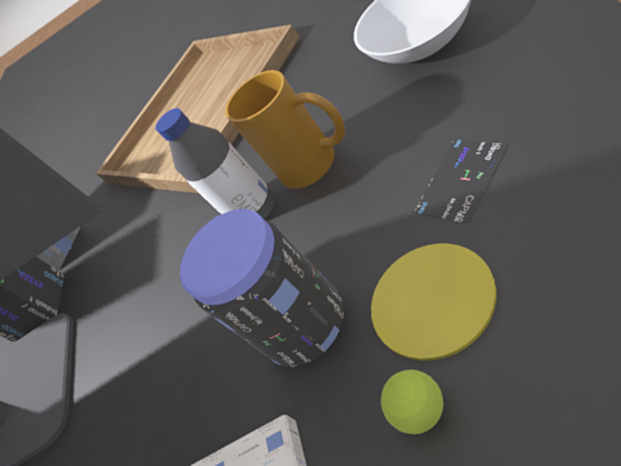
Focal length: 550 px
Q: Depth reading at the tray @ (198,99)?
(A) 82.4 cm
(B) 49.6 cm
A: (A) 82.4 cm
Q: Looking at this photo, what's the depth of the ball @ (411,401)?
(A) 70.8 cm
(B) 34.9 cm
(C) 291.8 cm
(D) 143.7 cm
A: (B) 34.9 cm
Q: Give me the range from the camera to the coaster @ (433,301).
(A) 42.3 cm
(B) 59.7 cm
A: (A) 42.3 cm
